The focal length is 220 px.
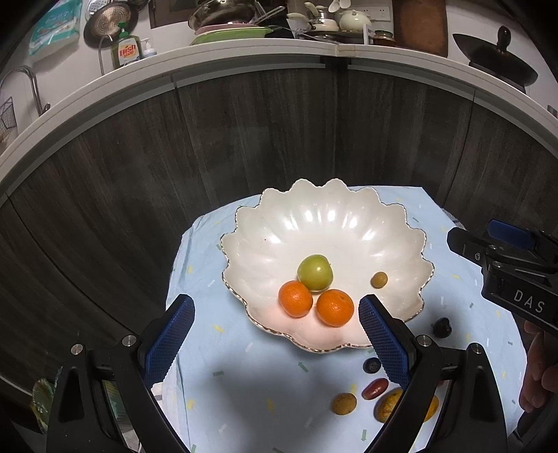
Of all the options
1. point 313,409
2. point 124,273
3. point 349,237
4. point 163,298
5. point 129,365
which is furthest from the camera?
point 163,298

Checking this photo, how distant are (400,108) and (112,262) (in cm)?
76.5

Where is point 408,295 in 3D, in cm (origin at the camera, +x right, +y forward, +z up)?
(16.4, 22.3, -7.3)

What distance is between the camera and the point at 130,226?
1.216 ft

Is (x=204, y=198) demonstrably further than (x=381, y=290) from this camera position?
Yes

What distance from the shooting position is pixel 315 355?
0.23 m

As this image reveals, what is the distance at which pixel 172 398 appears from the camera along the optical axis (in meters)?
0.18

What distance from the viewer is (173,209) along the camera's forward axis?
0.42 metres

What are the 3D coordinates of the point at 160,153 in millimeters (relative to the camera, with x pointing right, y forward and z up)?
(-217, 338, 156)

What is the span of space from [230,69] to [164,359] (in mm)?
454

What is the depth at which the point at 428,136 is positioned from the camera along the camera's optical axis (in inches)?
14.59

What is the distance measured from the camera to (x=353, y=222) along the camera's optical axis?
350 mm

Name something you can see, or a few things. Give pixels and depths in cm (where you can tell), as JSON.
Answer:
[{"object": "big yellow-orange fruit", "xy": [391, 406]}, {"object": "green fruit", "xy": [315, 272], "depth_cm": 25.5}, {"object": "blue cloth", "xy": [244, 383], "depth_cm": 20.5}, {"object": "small yellow-brown fruit", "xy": [379, 279], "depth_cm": 26.5}, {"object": "scalloped white bowl", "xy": [324, 223], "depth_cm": 36.2}]

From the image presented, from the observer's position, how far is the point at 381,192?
43.6 centimetres

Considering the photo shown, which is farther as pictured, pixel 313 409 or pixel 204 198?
pixel 204 198

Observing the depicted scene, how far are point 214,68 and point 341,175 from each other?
1.720ft

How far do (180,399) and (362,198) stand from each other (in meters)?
0.40

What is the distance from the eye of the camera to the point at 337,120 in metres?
0.57
